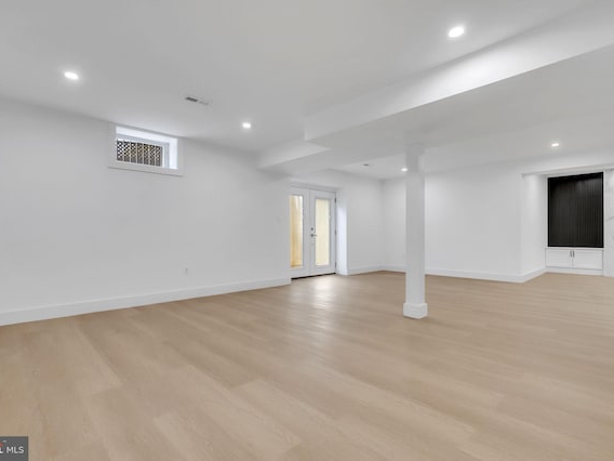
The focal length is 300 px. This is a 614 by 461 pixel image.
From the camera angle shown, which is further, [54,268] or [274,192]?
[274,192]

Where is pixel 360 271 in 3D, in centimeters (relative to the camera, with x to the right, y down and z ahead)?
(154, 117, 875)

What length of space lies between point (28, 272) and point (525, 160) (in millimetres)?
9399

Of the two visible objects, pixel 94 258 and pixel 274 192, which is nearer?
pixel 94 258

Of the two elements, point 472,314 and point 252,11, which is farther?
point 472,314

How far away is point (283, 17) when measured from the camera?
2.40 meters

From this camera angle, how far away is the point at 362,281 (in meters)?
7.24

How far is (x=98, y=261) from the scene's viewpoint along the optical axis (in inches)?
173

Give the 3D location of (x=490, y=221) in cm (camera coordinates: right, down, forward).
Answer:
(443, -22, 741)

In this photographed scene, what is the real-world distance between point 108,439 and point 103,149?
4.18m

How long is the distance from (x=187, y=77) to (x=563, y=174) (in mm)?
8974

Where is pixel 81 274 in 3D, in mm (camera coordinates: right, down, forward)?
(-3242, 629, 4254)

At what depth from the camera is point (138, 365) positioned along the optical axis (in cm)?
260

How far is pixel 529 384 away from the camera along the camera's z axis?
231cm

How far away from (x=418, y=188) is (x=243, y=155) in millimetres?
3639

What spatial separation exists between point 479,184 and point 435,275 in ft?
8.42

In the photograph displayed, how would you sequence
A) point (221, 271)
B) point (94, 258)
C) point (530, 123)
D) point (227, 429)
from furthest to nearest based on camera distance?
point (221, 271)
point (94, 258)
point (530, 123)
point (227, 429)

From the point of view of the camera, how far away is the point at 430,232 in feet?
27.8

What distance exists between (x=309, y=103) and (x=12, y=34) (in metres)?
2.92

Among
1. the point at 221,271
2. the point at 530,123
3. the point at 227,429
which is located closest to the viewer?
the point at 227,429

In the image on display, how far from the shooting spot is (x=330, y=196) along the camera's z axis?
336 inches

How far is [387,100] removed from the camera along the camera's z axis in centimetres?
348

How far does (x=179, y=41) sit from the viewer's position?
2.67 meters
